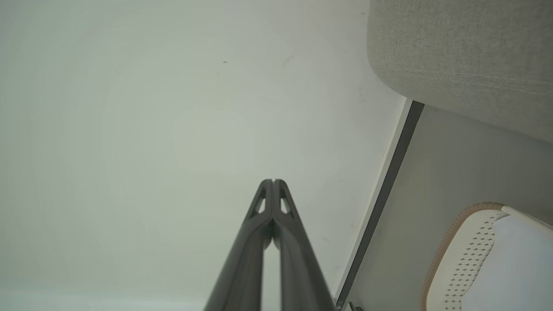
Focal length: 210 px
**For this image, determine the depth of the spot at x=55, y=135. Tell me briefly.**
614 mm from the camera.

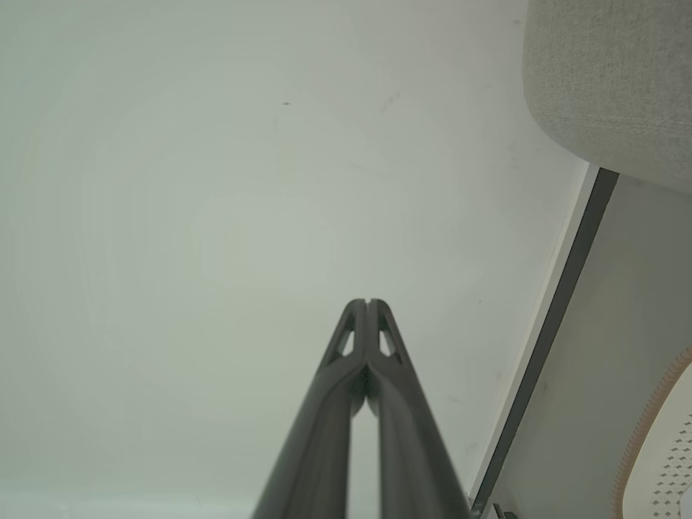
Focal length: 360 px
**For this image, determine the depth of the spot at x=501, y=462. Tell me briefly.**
883 mm from the camera.

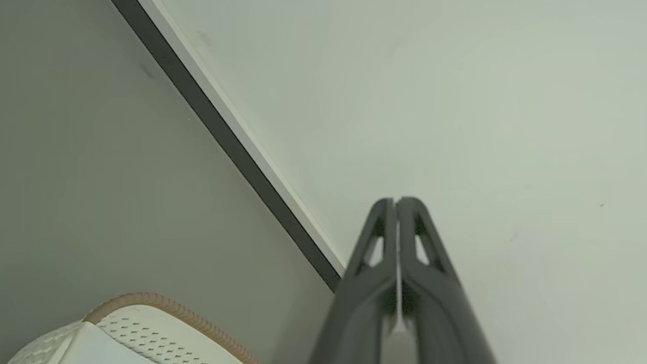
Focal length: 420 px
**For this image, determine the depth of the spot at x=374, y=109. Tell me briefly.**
698 mm from the camera.

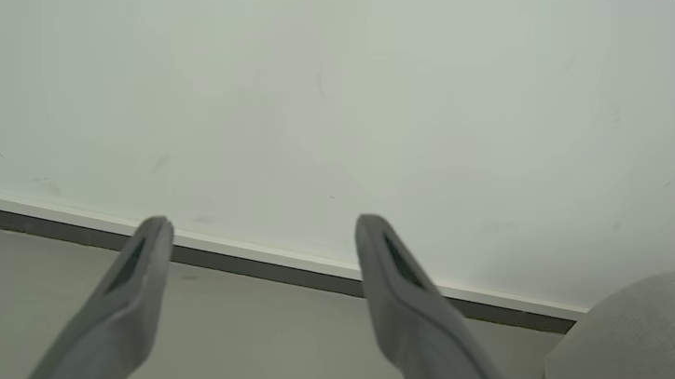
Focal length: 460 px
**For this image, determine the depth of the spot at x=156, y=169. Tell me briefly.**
690 mm from the camera.

